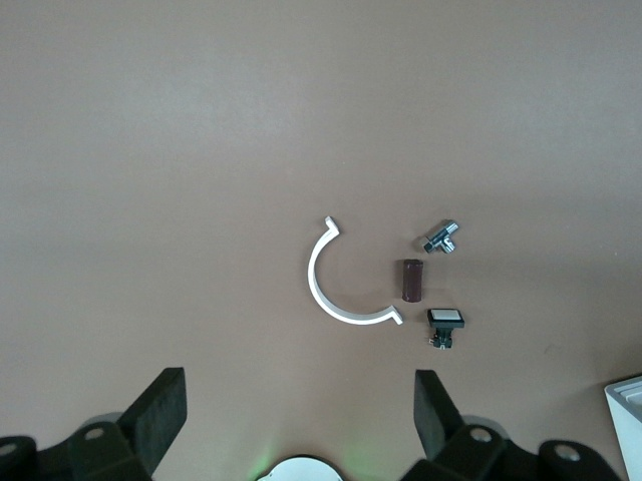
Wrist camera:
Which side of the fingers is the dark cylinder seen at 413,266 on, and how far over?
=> Right: 14.2 centimetres
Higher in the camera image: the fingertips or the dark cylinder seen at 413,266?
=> The dark cylinder seen at 413,266
